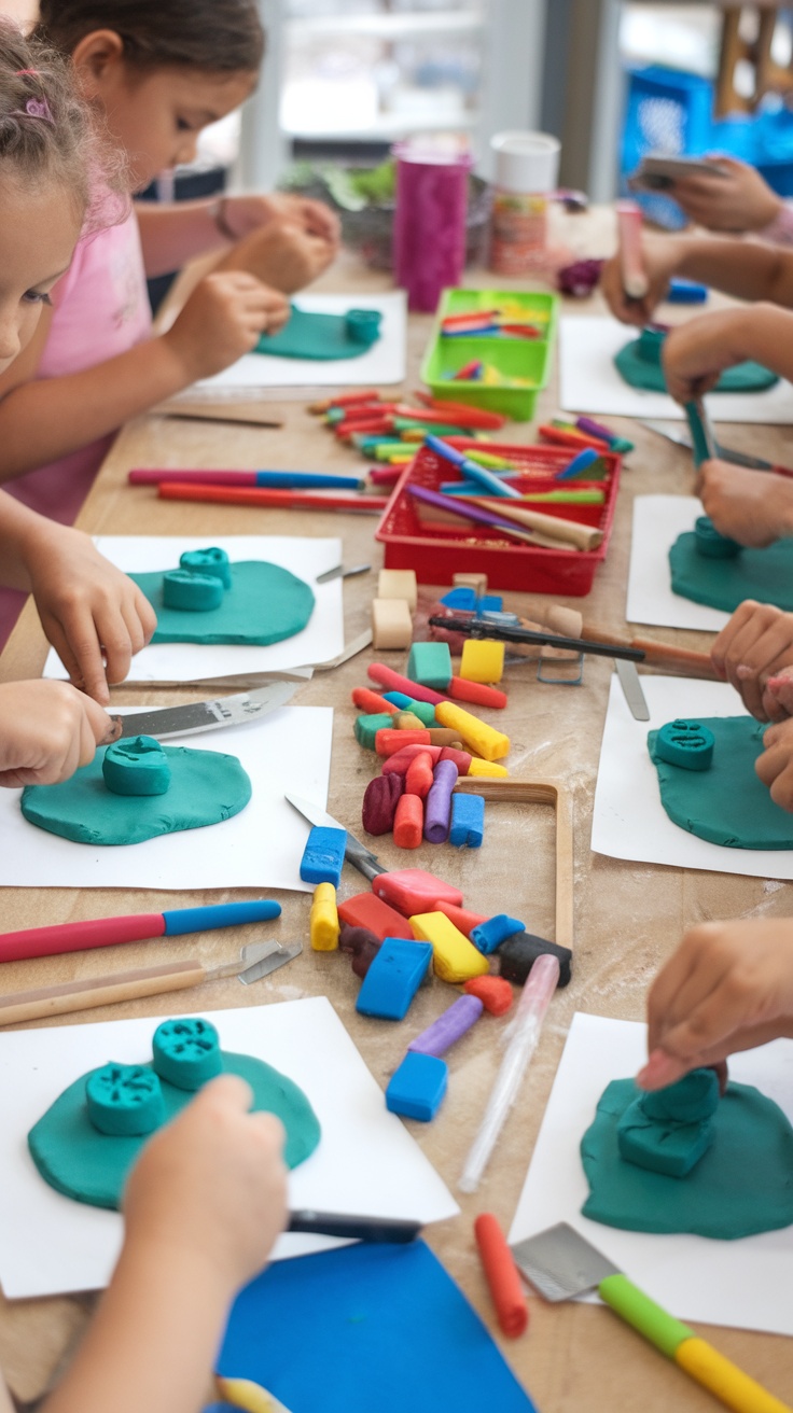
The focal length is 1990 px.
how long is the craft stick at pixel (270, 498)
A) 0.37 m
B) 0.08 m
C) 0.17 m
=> C
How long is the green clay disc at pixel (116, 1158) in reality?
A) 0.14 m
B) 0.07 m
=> A
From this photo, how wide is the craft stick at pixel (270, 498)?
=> 0.01 m
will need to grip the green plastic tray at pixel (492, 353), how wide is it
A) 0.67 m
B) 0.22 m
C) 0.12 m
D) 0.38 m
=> C
